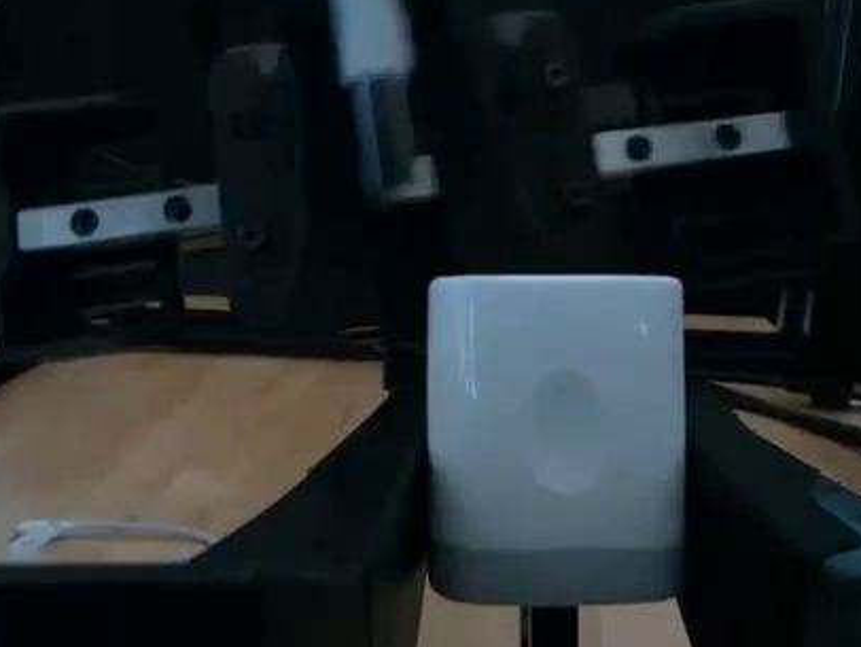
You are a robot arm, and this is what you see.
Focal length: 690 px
Checking: how far is the white charger block from my camera right now?
8.4 centimetres, roughly.

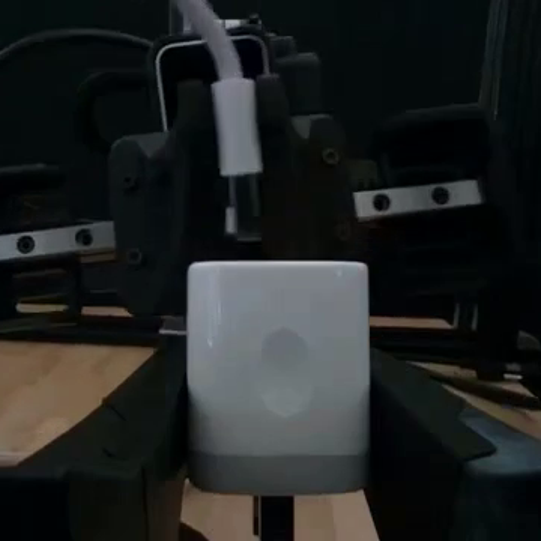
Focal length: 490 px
Checking: how far is the white charger block from my camera right now?
8.5 centimetres, roughly.

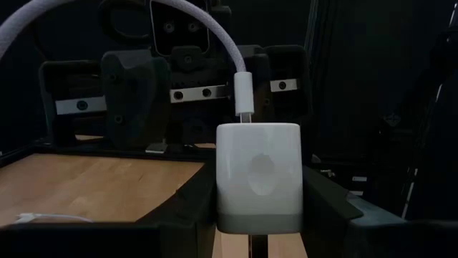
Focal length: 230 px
Checking: how far is the white charger block from my camera right now?
8.3 centimetres, roughly.

